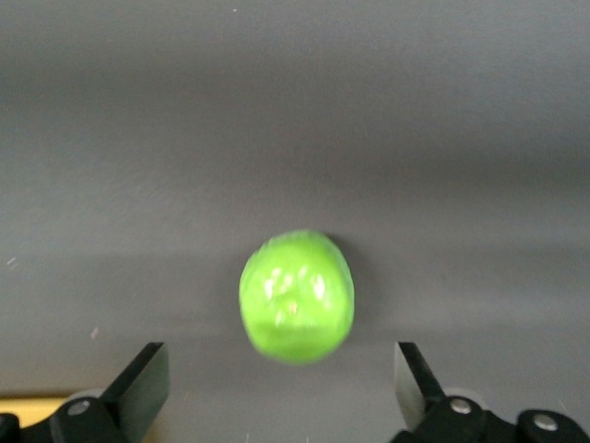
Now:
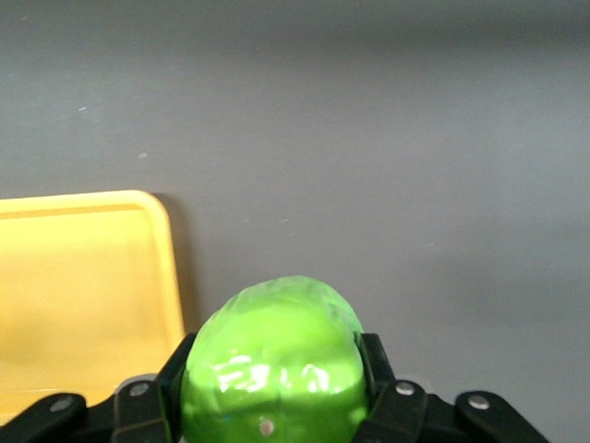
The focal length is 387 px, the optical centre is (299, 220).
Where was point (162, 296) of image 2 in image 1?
out of view
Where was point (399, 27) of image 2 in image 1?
[493, 156]
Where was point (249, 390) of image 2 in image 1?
moved
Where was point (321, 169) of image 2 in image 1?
[369, 368]
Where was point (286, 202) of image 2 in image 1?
[312, 417]
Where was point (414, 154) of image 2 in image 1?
[518, 348]
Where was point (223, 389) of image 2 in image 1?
moved
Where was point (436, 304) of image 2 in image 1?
out of view
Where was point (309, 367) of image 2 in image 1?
moved
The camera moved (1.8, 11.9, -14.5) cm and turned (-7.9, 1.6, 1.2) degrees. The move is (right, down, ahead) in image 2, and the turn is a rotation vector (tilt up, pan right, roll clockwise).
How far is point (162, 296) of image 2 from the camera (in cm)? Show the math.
Same point in image 1: out of view, so can't triangulate
Depth by eye ≈ 44.3 cm
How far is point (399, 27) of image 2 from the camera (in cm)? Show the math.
Same point in image 1: (493, 156)
Lens distortion: small
Without the rotation = (493, 156) rotated by (7.9, -1.6, -1.2) degrees = (484, 97)
Disparity in x = 484 - 399 = 85 px
Pixels from centre = 484 - 299 = 185 px
Depth = (focal length * move right - pixels from centre * move ahead) / disparity = (387 * 1.8 - 185 * (-14.5)) / 85 = (696.6 - (-2682.5)) / 85 = 3379.1 / 85 = 39.8 cm
